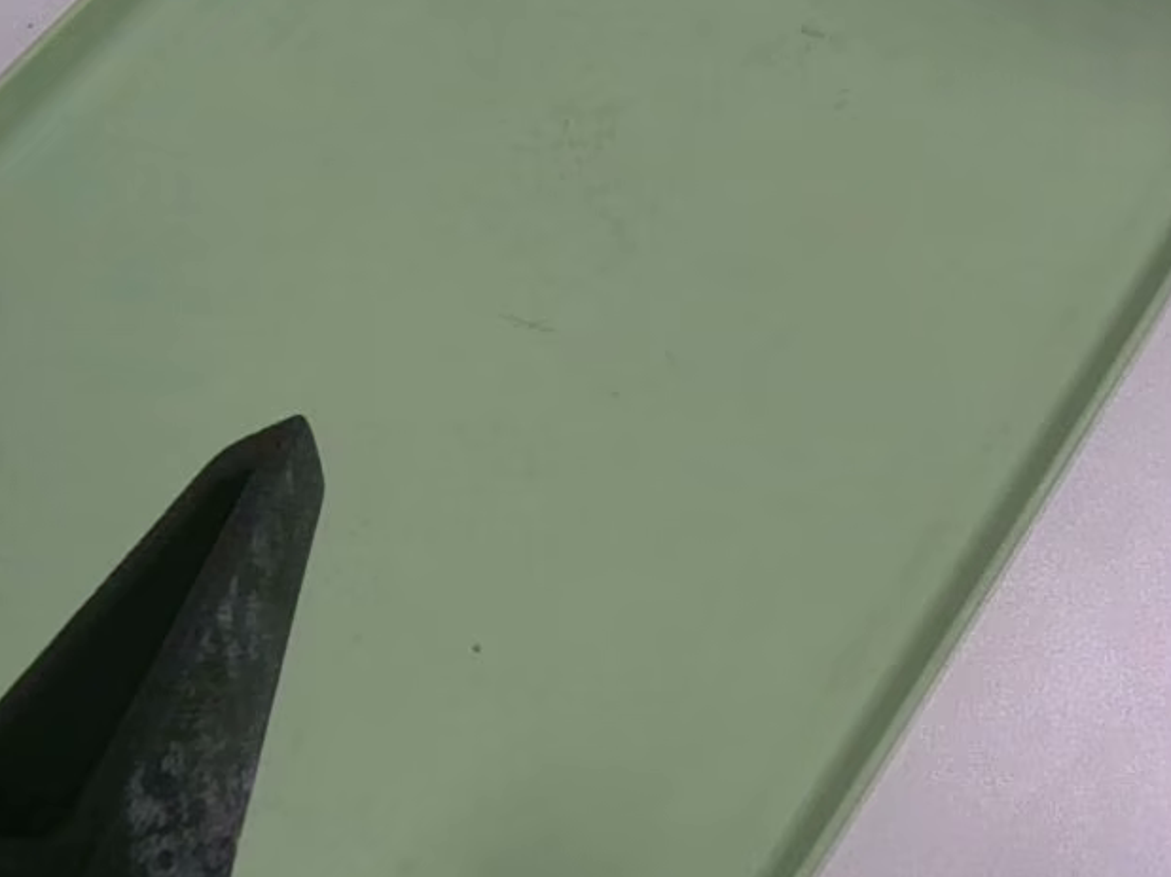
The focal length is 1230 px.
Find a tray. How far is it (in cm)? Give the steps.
Location: (605, 197)
Endpoints: (49, 32), (977, 606)
Apparent size = √((977 - 49)² + (606 - 32)²) = 1091 px
Real size ≈ 27.1 cm
Depth = focal length × real size / apparent size = 1230 × 27.1 / 1091 = 30.6 cm
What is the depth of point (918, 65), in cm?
32.0
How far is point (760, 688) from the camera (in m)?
0.270
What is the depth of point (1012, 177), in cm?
31.0
